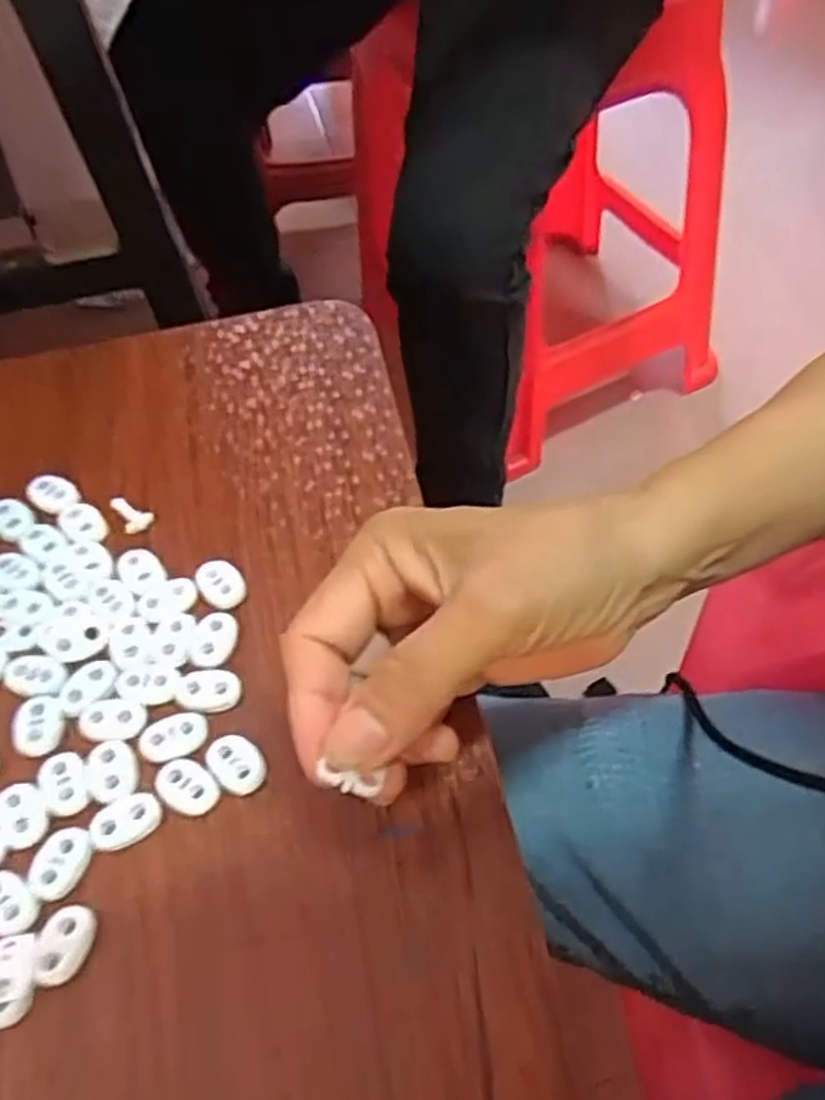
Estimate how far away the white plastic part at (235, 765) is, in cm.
27.9
